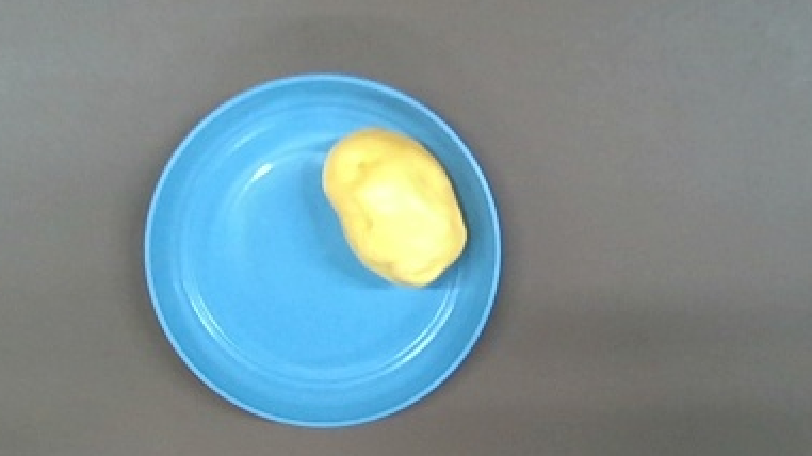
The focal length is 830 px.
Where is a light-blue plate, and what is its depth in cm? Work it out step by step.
Location: (271, 307)
Edge pixels: (145, 251), (499, 251)
Size in pixels = 499 − 145 = 354 px
True size ≈ 19.6 cm
Distance = focal length × true size / size in pixels = 830 × 19.6 / 354 = 46.0 cm
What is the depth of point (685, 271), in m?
0.490
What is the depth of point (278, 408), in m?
0.470
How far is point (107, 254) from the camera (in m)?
0.472
